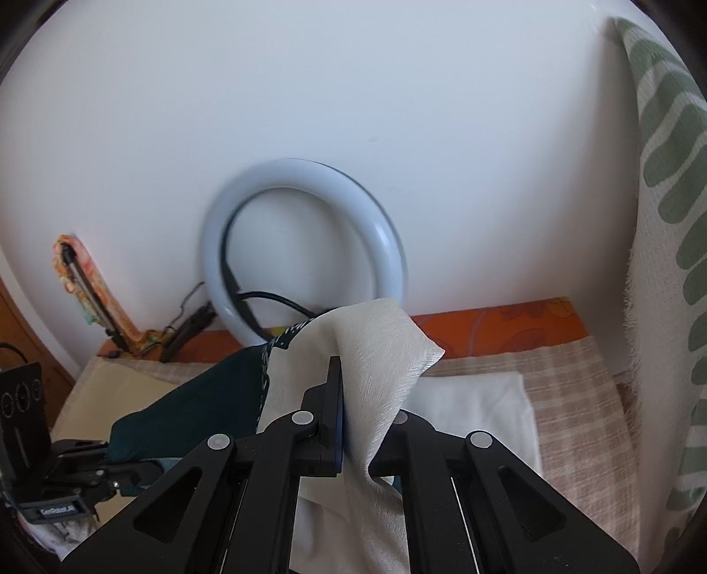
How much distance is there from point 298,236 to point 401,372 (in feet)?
0.792

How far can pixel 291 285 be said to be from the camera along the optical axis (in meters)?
0.335

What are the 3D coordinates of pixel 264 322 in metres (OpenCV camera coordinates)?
(-0.113, 0.040, 0.361)

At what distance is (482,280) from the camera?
295mm

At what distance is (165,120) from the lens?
0.738 feet

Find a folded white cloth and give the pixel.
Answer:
(477, 402)

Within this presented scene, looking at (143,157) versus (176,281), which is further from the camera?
(176,281)

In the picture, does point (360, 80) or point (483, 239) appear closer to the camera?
point (360, 80)

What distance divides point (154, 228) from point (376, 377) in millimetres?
405

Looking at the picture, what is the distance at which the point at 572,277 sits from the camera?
257 millimetres

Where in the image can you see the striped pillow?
[663,220]

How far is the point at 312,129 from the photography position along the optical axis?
0.228m

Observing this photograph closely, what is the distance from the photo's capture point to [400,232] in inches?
11.06

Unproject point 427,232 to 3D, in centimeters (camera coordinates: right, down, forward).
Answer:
(8.7, -6.4, 27.5)

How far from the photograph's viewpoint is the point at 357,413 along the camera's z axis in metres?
0.090

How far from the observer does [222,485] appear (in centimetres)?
5.3

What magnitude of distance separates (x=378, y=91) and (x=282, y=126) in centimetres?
10.1

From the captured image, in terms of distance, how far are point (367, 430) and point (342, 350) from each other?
3.8 cm
